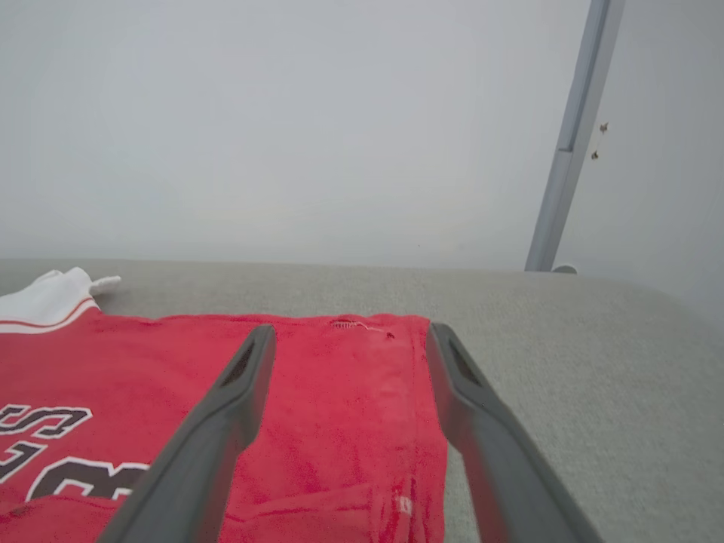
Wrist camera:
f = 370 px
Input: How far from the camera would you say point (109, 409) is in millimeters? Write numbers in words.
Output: Two hundred thirty-six millimetres.
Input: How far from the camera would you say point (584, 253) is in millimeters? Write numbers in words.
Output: Six hundred five millimetres.
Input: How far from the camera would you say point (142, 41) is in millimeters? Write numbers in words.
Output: Four hundred forty-eight millimetres.
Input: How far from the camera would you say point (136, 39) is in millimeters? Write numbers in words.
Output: Four hundred forty-six millimetres.
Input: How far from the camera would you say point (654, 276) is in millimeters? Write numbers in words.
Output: Six hundred twenty-three millimetres.
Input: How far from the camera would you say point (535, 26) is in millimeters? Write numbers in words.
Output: Four hundred forty-two millimetres.
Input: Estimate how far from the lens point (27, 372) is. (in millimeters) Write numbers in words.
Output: Two hundred sixty-six millimetres.
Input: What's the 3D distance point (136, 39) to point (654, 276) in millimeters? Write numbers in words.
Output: Eight hundred forty-six millimetres.
